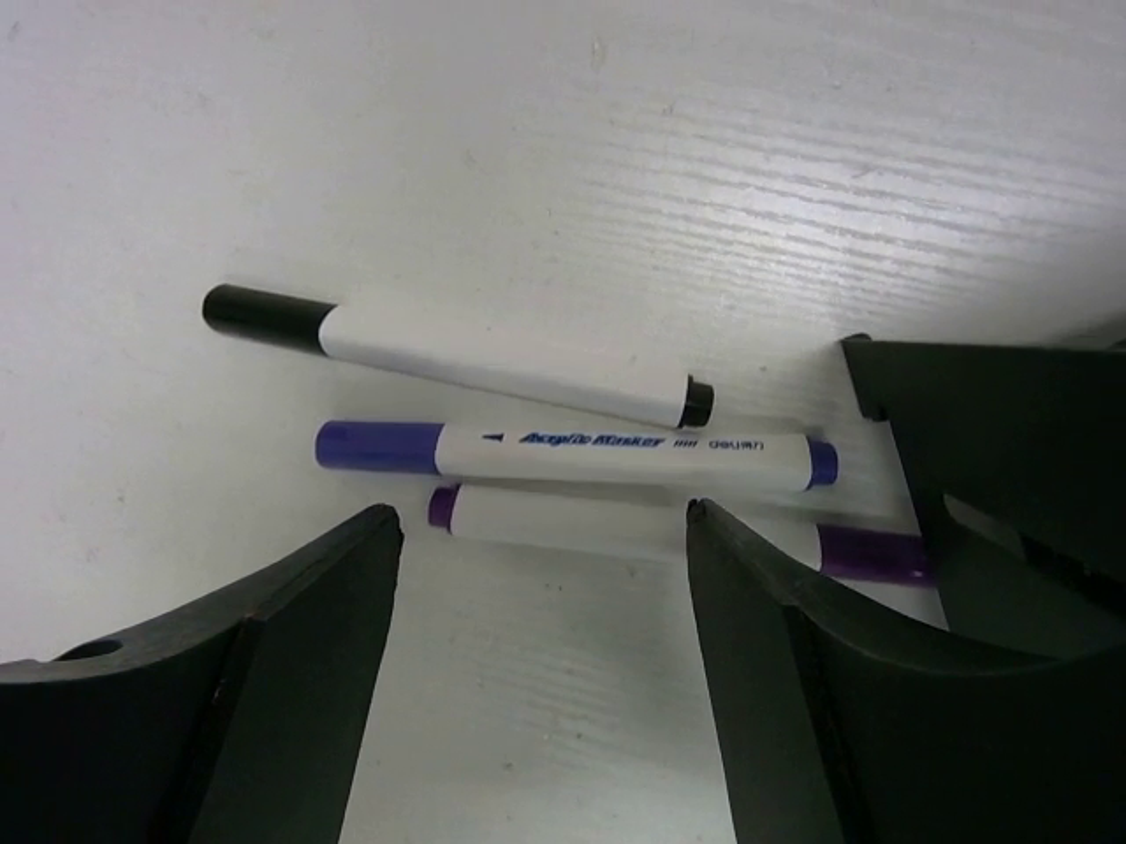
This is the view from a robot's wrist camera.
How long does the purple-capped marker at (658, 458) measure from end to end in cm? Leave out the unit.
12.1
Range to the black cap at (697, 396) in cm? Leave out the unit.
15.8
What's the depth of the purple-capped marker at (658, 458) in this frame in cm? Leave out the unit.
16.1
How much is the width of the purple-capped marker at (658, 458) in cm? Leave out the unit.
1.2
